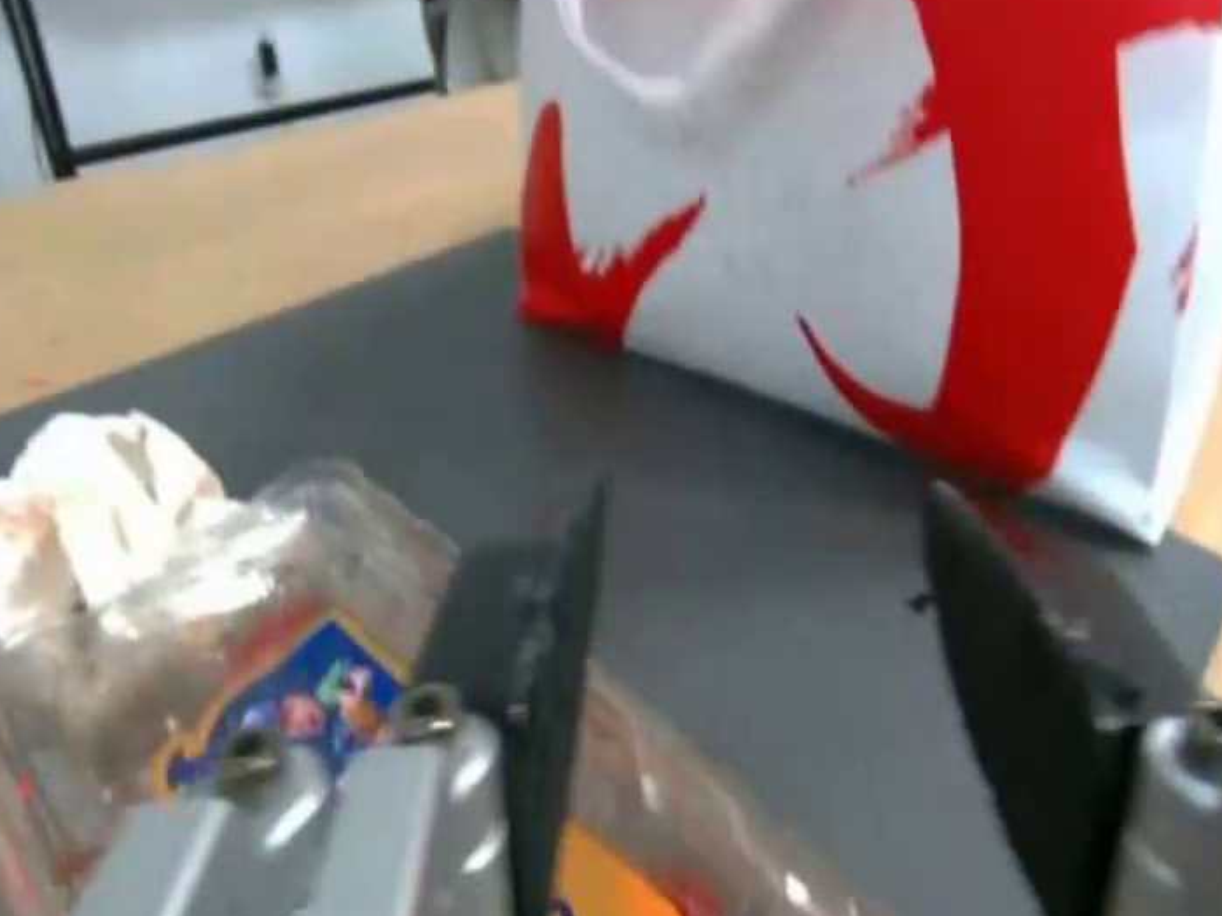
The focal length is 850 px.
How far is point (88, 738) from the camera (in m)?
0.191
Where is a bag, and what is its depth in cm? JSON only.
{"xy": [911, 177], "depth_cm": 25.4}
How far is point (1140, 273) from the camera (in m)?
0.245
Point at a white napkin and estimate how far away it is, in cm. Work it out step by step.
Position in the image: (90, 509)
Opposite edges: (21, 455), (130, 587)
Apparent size = sqrt((130 - 21)^2 + (587 - 455)^2) = 171 px
Actual size: about 4.5 cm
Depth = focal length * actual size / apparent size = 850 * 4.5 / 171 = 22.4 cm
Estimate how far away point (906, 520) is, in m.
0.308
